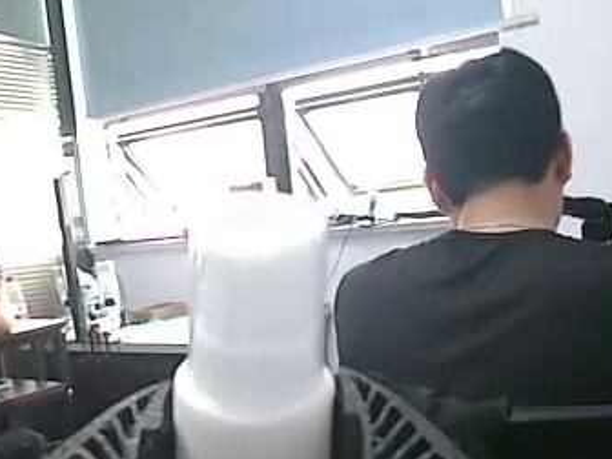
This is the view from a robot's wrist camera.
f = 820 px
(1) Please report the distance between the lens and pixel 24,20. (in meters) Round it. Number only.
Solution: 3.34
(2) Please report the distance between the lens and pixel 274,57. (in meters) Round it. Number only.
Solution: 2.83
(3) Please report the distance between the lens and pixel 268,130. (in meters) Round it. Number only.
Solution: 2.83
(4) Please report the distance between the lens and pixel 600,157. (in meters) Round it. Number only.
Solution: 2.23
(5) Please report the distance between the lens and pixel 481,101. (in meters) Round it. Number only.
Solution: 0.91
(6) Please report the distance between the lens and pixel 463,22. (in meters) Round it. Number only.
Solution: 2.45
